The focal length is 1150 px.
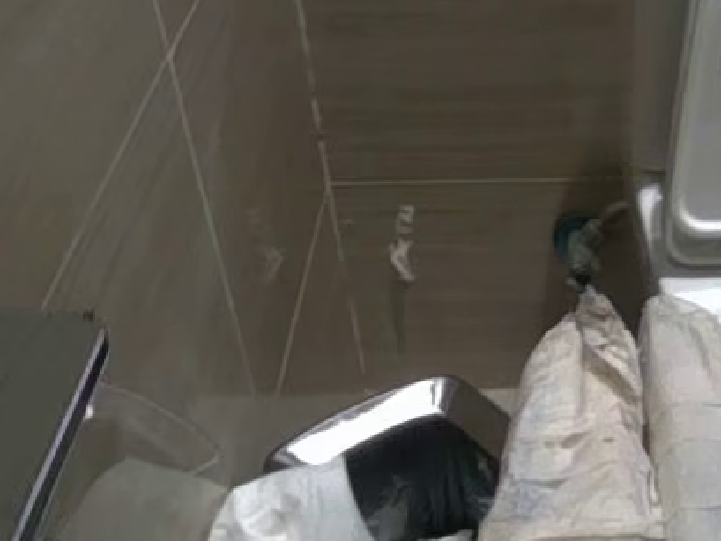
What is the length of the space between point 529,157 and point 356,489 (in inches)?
16.06

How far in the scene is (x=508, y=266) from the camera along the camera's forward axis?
3.907ft

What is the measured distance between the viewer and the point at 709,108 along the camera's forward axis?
660 millimetres

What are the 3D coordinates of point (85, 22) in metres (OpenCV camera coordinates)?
(-0.120, -0.109, 0.554)

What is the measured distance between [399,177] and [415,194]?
2.6 centimetres

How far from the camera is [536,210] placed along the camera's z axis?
45.06 inches

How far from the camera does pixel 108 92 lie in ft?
1.90

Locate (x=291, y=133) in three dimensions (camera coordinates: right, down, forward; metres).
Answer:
(-0.053, -0.113, 1.008)

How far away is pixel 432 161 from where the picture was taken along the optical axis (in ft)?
3.69

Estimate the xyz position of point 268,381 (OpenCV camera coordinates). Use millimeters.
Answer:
(-67, 87, 891)

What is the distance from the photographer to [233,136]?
0.81 m

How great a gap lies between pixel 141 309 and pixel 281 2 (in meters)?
0.43

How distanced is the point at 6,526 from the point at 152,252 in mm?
407

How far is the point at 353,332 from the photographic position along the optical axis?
126.1 cm

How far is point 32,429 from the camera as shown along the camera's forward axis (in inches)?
10.12

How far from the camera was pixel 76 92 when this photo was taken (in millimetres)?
541
